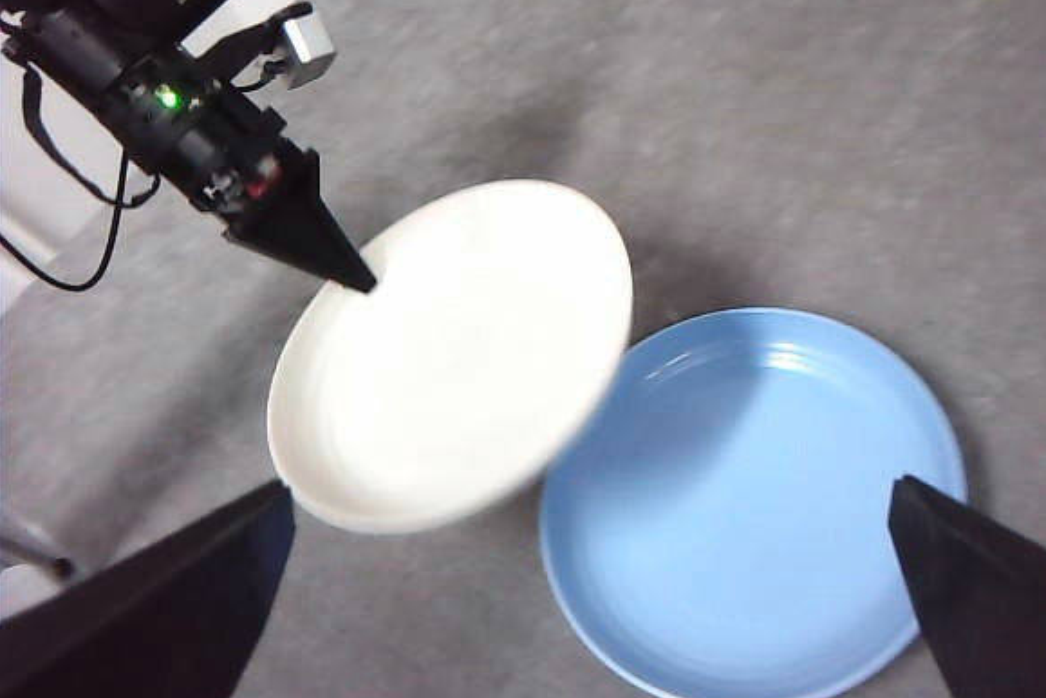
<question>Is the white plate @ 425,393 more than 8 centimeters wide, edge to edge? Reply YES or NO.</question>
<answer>YES</answer>
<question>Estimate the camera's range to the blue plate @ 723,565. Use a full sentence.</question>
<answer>The depth of the blue plate @ 723,565 is 39.0 centimeters.</answer>
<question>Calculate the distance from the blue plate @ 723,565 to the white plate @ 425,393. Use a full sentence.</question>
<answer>The straight-line distance between the blue plate @ 723,565 and the white plate @ 425,393 is 16.6 centimeters.</answer>
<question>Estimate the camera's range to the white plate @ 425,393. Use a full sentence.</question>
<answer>The white plate @ 425,393 sits 39.6 centimeters from the camera.</answer>
